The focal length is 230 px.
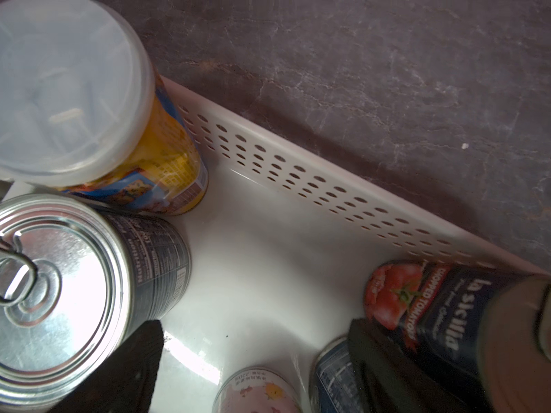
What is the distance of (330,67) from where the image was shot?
0.814ft

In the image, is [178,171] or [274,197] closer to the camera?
[178,171]

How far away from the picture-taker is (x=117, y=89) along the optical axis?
0.237ft

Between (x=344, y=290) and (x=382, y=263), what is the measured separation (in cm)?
4.3

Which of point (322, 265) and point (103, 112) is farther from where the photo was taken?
point (322, 265)

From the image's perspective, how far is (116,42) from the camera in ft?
0.243

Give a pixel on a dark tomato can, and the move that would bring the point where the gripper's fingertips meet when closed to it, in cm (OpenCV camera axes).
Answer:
[462,322], offset (10.0, 0.4, 2.9)

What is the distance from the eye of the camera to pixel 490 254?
0.493 ft

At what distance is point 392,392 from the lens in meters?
0.069

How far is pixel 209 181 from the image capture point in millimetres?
213

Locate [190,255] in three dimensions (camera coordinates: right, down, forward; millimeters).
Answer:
(-77, 41, 204)

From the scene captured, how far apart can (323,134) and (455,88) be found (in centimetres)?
15.1

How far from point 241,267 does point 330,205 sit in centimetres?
9.2

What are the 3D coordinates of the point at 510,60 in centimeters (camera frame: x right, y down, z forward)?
(25.1, -14.7, 27.4)

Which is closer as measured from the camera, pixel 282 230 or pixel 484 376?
pixel 484 376

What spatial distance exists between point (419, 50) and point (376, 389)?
305 millimetres

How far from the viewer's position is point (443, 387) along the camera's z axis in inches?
5.44

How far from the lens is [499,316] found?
118 mm
